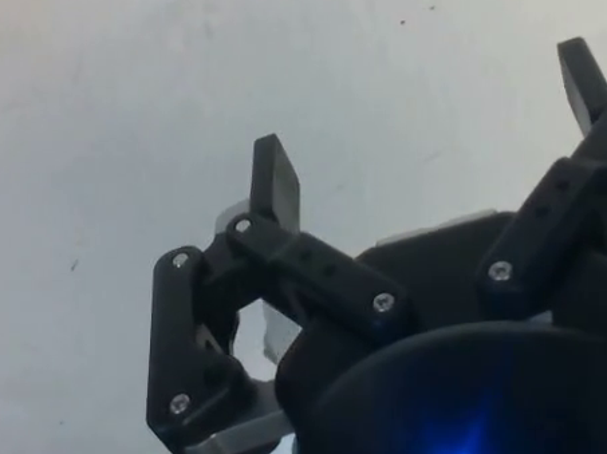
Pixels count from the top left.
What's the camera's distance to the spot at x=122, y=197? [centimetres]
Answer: Estimated at 62.1cm.
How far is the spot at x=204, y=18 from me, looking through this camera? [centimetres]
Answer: Its depth is about 52.5cm.
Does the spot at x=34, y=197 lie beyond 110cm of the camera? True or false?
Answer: False
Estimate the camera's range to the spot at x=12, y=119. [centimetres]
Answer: Roughly 57.5cm.
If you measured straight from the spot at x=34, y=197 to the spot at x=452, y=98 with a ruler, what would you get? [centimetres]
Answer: Close to 31.9cm.
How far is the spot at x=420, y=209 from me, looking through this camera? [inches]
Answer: The camera is 24.9in from the spot at x=420, y=209.
